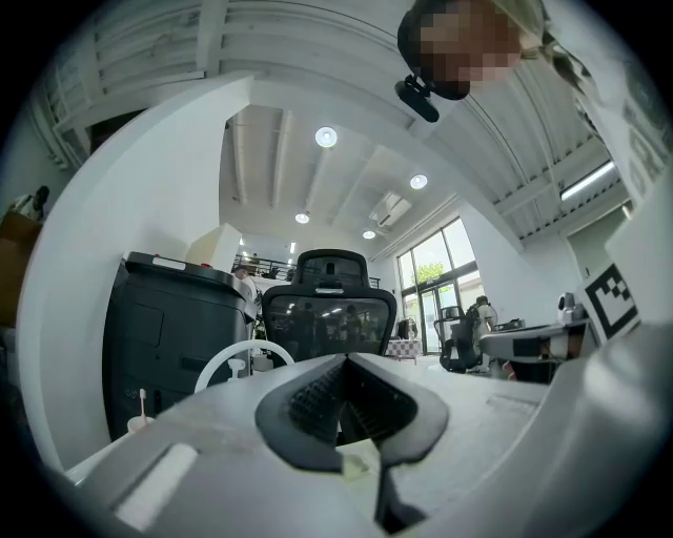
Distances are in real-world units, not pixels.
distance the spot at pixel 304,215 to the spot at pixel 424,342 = 6.00m.
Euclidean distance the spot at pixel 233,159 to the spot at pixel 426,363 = 8.33m.
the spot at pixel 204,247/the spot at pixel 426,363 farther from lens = The spot at pixel 426,363.
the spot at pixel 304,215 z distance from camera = 5.36m.
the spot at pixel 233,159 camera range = 3.98m.
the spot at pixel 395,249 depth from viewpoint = 6.56m.
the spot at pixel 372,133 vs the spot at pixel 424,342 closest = The spot at pixel 372,133.
